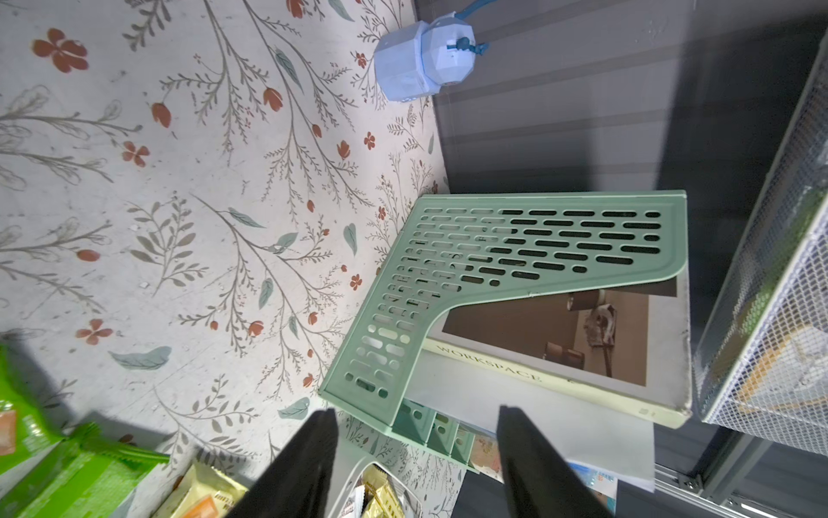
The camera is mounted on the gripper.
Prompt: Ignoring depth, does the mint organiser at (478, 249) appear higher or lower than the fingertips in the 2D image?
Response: Higher

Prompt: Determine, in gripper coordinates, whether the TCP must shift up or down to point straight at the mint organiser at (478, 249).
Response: Down

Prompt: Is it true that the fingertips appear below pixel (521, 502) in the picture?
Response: No

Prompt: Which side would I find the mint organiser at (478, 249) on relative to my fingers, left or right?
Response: Right

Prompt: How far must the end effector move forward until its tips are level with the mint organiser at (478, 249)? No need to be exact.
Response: Approx. 22 cm

